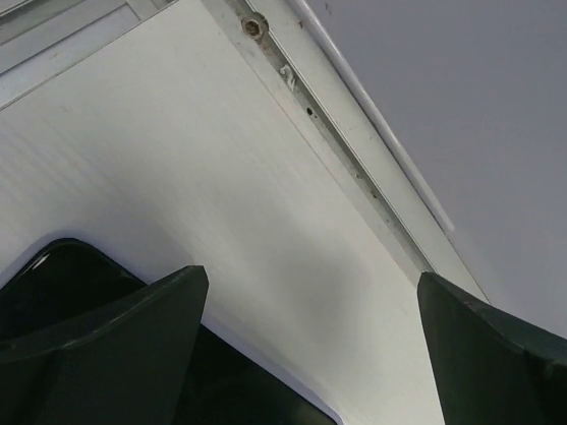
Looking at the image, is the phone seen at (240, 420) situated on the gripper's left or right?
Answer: left
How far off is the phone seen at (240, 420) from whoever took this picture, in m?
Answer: 0.164 metres
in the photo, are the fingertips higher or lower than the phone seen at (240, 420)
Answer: higher
